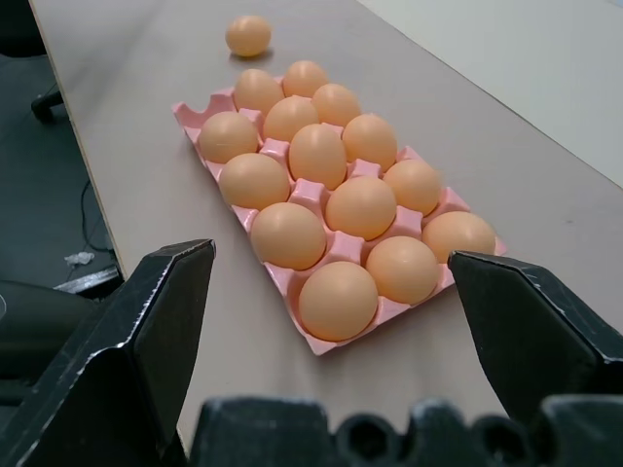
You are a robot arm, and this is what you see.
how far away is point x=247, y=367 from the camera in this shot
No need to be exact.
approx. 0.21 meters

Which one is more in the foreground, point x=175, y=371 or point x=285, y=229?
point x=175, y=371

is the camera less than 0.37 meters away from point x=136, y=207
Yes or no?
yes

how far away is point x=367, y=176 from the camera in this shot
No need to be exact.
approx. 0.24 meters

What's the camera's distance to point x=39, y=324? No need to be exact.
approx. 0.38 meters

Estimate, in the real 3D scene, the distance from point x=372, y=366 to point x=367, y=176. No need to be exact.
approx. 0.11 meters

